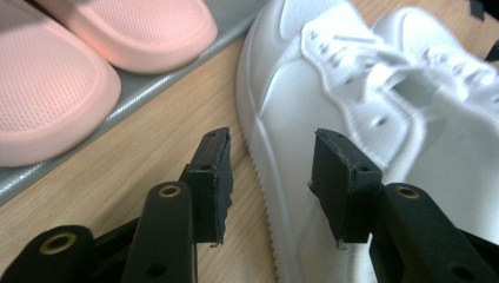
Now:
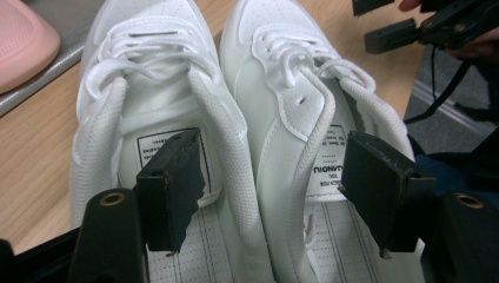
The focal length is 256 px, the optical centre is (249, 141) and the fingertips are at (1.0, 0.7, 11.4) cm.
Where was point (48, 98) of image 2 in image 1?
[197, 82]
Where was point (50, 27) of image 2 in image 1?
[210, 13]
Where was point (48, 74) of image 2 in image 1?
[201, 58]
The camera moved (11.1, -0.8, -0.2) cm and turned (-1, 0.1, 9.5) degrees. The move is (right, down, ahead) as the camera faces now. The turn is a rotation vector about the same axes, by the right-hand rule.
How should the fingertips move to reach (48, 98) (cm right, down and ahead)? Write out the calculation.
In image 1: (197, 82)
Lens distortion: small
With the camera's turn undone = (197, 82) rotated by (1, -0.1, -9.5) degrees = (187, 87)
Shift in x = 187 - 48 = 139 px
Pixels from centre = 187 - 249 = -62 px
Depth = (focal length * move right - pixels from centre * move ahead) / shift = (256 * 11.1 - (-62) * (-0.2)) / 139 = (2841.6 - 12.4) / 139 = 2829.2 / 139 = 20.4 cm
Right of the camera ~ -16.2 cm
Down from the camera ~ -3.5 cm
From the fingertips = (right, down, depth) - fingertips = (-16.2, -3.5, 20.4) - (1.0, 0.7, 11.4) = (-17.2, -4.2, 9.0) cm
Would closing now pinch that exact spot? no
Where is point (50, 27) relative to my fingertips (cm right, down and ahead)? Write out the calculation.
In image 1: (210, 13)
Lens distortion: small
With the camera's turn undone = (210, 13) rotated by (1, -0.1, -9.5) degrees = (188, 16)
Shift in x = 188 - 50 = 138 px
Pixels from centre = 188 - 249 = -61 px
Depth = (focal length * move right - pixels from centre * move ahead) / shift = (256 * 11.1 - (-61) * (-0.2)) / 138 = (2841.6 - 12.2) / 138 = 2829.4 / 138 = 20.5 cm
Right of the camera ~ -16.2 cm
Down from the camera ~ -9.2 cm
From the fingertips = (right, down, depth) - fingertips = (-16.2, -9.2, 20.5) - (1.0, 0.7, 11.4) = (-17.2, -9.9, 9.1) cm
Would closing now pinch that exact spot? no
